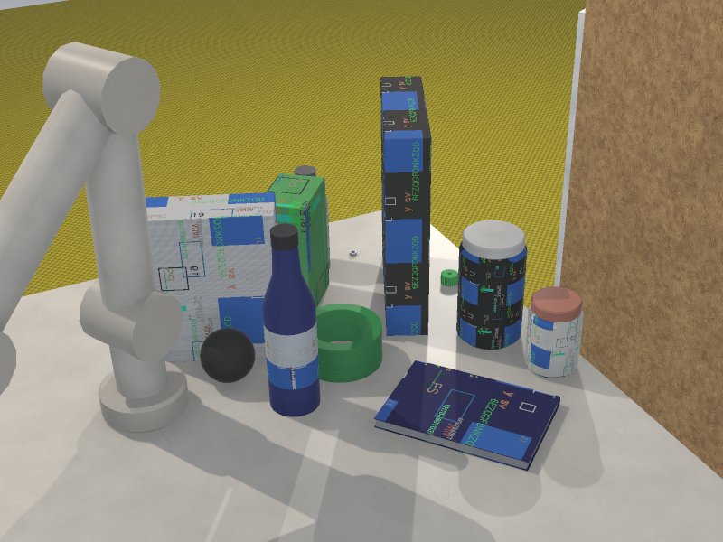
(1) Tell me if the point at (13, 249) is nearer to the camera than 2 m. Write 1 for yes and 0 for no.
Solution: 1
(2) If I'm looking through this camera, how far away is the point at (309, 281)? [meters] Answer in a sentence.
Solution: From where the picture was taken, the point at (309, 281) is about 1.34 m away.
(3) What is the distance between the camera and the bottle at (290, 330)? [meters] Answer in a sentence.
Solution: The camera sees the bottle at (290, 330) at a depth of 1.13 m.
